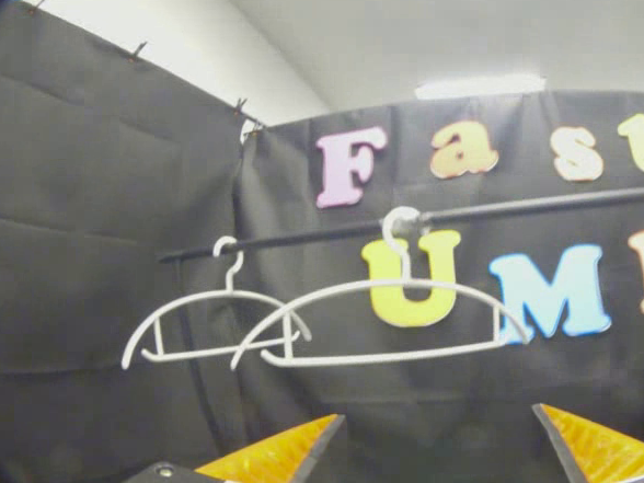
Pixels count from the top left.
> How far does the camera sit from pixel (349, 322)?
a: 109.6 cm b: 65.1 cm
a
> How far does the camera sit from pixel (637, 164)?
a: 107.0 cm b: 76.3 cm
b
> How far does the camera sit from pixel (627, 165)?
a: 136.3 cm b: 77.5 cm c: 44.1 cm d: 25.1 cm
b
> How far does the camera sit from pixel (162, 382)?
a: 63.4 cm b: 95.8 cm
b
> How far does the camera sit from pixel (616, 140)?
a: 39.2 cm b: 80.2 cm c: 56.1 cm
b
> How far does the camera sit from pixel (421, 138)?
a: 121.6 cm b: 64.7 cm c: 34.4 cm
a
> depth of pixel (537, 110)
a: 99.3 cm b: 56.8 cm c: 173.8 cm d: 32.5 cm
a
> how far away is pixel (349, 322) from pixel (421, 138)
a: 128.8 cm b: 79.1 cm
b
